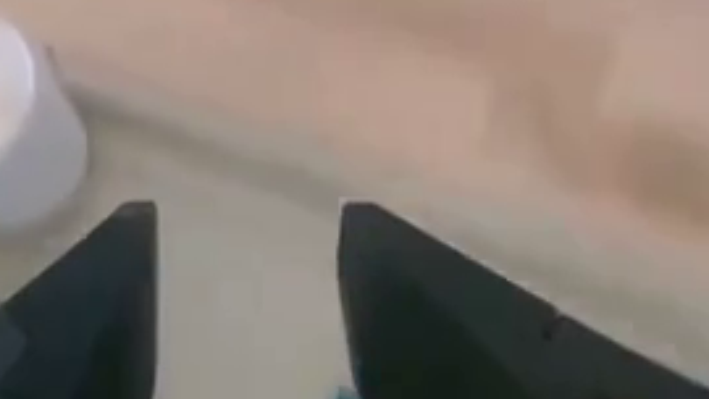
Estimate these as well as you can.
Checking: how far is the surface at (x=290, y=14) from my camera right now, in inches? 19.5 inches
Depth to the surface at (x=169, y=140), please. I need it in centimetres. 46.3 centimetres
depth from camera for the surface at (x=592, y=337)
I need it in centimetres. 7.9 centimetres
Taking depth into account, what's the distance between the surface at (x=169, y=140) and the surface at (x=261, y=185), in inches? 2.4 inches
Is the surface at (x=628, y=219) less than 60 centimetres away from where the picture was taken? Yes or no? Yes
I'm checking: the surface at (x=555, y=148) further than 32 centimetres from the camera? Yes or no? Yes
